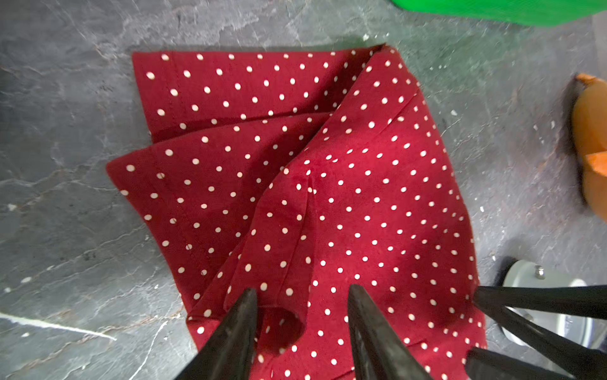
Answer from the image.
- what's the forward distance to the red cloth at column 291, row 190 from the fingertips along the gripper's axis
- about 4 cm
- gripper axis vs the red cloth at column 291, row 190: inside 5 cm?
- yep
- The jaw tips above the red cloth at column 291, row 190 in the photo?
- nope
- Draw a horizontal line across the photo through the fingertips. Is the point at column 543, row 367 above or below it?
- below
